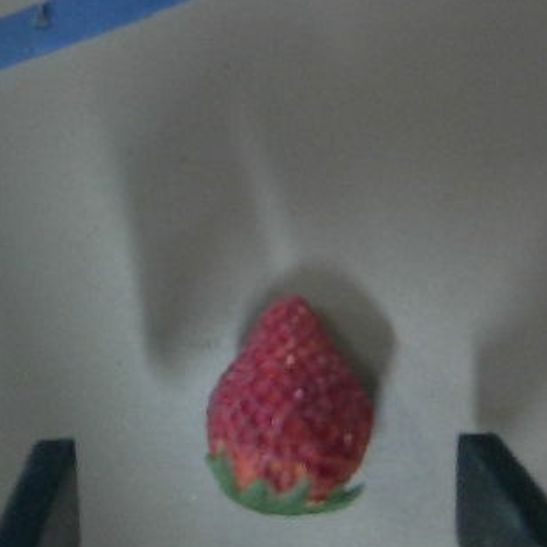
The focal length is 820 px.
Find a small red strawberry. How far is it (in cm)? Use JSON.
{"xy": [288, 408], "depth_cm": 15.0}
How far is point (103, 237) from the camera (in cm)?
17.2
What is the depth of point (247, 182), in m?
0.162
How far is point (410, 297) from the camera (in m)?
0.159
